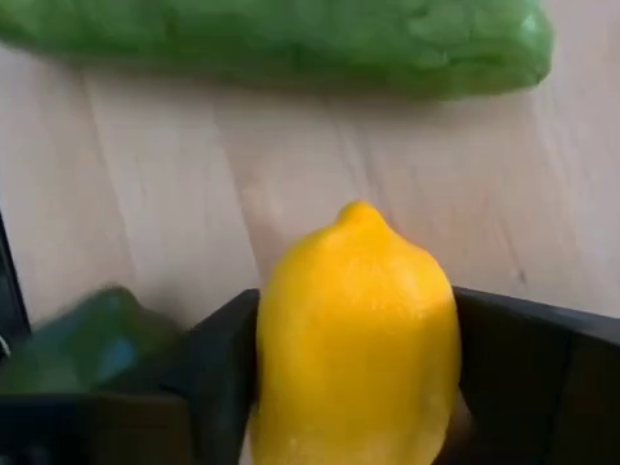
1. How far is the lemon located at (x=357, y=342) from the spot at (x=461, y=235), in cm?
5.1
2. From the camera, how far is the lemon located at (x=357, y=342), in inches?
3.3
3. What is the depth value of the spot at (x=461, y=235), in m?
0.116
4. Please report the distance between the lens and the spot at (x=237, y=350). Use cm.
8.1
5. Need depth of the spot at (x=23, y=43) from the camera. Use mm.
124
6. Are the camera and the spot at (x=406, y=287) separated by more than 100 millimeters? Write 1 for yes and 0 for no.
0
